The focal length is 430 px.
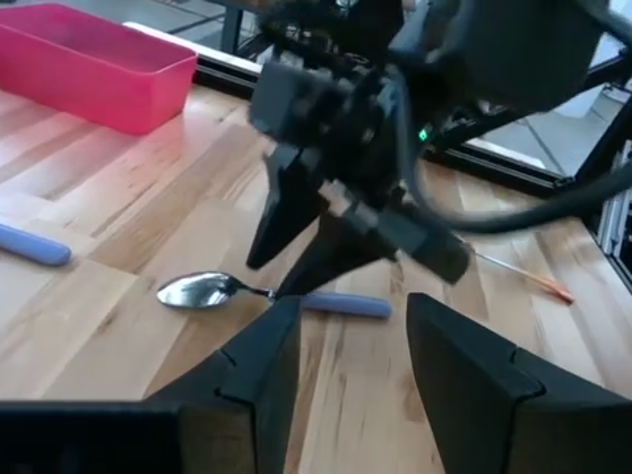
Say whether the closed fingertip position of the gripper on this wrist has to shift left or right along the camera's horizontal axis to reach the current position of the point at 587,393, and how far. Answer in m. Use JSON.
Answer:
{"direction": "right", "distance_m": 0.027}

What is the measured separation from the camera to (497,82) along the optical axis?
0.530ft

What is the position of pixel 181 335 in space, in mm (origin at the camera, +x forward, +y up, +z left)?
(258, -60, 82)

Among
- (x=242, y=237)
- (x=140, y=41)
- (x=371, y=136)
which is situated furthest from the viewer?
(x=140, y=41)

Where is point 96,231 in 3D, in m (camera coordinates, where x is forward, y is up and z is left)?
(0.312, 0.004, 0.160)

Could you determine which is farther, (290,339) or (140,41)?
(140,41)

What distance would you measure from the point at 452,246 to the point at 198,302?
16.3cm

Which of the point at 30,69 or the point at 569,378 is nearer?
the point at 569,378

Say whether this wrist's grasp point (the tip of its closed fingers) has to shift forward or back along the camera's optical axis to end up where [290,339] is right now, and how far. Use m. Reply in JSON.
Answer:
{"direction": "back", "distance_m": 0.027}

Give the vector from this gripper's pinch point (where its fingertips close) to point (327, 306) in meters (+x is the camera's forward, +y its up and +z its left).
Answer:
(0.195, -0.029, 0.003)

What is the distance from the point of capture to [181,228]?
13.40 inches

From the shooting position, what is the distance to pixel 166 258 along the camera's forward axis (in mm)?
309

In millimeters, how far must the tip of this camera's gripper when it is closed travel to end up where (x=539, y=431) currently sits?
58

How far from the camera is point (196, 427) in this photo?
0.036 metres

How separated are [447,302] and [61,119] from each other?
408 mm

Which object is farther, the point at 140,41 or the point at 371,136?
the point at 140,41

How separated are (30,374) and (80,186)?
0.180 m

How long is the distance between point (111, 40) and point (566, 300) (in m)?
0.587

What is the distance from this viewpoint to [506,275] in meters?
0.416

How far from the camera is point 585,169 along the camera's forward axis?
57.8cm

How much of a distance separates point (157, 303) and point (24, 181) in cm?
16.5

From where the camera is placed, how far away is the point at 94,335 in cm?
24.3

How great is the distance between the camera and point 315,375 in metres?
0.260

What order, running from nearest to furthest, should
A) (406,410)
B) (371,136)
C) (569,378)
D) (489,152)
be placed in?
(569,378), (371,136), (406,410), (489,152)

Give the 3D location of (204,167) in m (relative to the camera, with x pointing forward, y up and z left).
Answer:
(0.424, 0.068, 0.110)

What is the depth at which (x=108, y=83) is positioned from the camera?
0.409 meters

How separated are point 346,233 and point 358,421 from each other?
0.358ft
